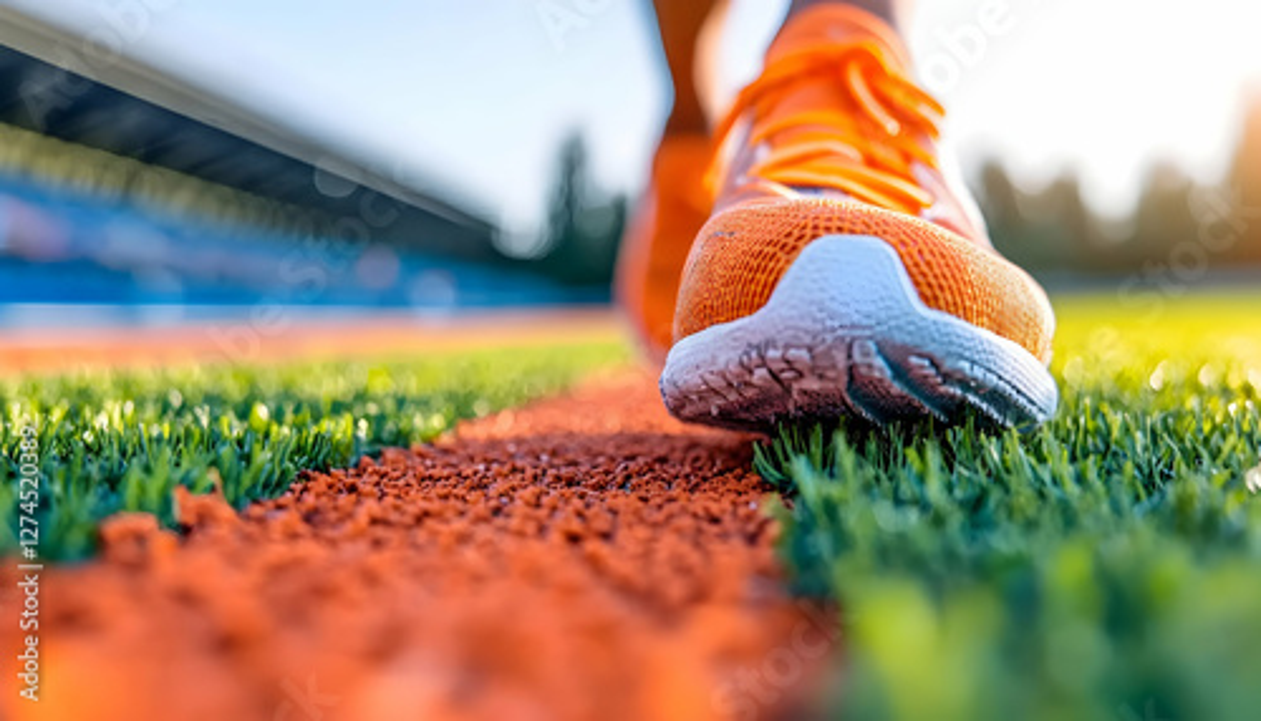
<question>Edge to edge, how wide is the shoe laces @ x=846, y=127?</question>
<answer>6.8 centimeters</answer>
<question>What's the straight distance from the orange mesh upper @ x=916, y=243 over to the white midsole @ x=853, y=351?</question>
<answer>4.3 centimeters</answer>
